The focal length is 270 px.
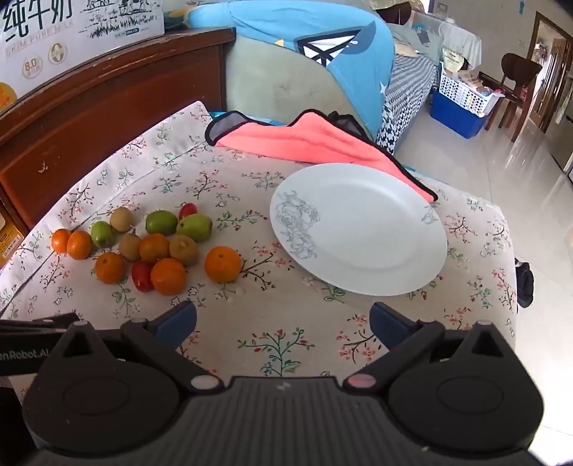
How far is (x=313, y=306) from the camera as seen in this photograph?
0.227 meters

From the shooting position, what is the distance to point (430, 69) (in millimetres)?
1166

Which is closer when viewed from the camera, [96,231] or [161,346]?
[161,346]

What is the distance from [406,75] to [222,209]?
93.1cm

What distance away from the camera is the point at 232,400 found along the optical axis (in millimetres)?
50

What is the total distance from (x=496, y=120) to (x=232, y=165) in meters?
2.831

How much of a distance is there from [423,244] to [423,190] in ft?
0.322

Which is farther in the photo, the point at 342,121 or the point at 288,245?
the point at 342,121

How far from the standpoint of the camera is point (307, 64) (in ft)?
1.248

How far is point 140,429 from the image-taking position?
37mm

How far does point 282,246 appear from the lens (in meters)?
0.269

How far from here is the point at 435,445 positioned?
3.3 centimetres

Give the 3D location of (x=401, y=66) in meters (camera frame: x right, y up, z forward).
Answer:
(0.507, 0.747, 0.881)

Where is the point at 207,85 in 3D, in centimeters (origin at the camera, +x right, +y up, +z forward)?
(-14.6, 30.1, 44.0)

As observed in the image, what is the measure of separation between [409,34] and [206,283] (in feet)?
6.419

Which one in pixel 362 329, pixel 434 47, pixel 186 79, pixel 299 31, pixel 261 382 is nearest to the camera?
pixel 261 382

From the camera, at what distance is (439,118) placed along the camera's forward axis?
4.668 ft

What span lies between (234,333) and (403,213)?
0.243 metres

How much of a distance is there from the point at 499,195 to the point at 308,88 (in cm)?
116.2

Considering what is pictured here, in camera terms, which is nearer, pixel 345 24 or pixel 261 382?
pixel 261 382

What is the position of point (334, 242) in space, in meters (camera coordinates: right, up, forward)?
(0.054, -0.001, 0.274)

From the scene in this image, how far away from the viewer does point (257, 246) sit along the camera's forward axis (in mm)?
266

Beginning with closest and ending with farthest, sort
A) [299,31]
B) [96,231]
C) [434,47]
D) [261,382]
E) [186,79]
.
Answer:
[261,382] → [96,231] → [299,31] → [186,79] → [434,47]
